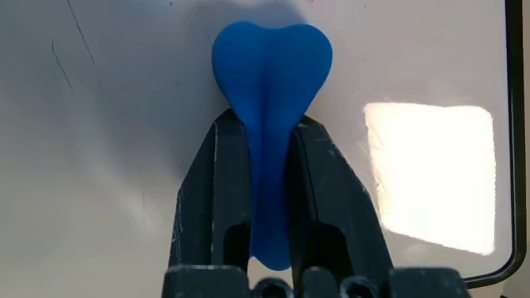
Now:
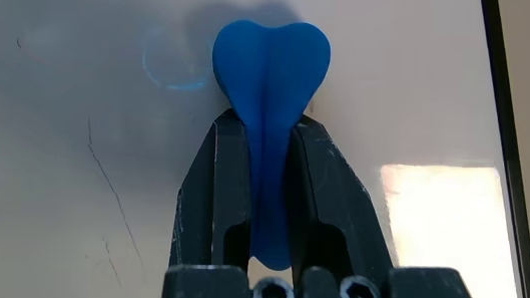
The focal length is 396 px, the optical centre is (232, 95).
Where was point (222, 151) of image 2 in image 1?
on the gripper
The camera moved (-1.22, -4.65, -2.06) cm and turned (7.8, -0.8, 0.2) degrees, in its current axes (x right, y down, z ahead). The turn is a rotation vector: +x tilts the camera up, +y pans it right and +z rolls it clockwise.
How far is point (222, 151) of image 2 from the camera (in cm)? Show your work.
In image 1: it moves with the camera, so can't triangulate
Depth ~ 9.6 cm
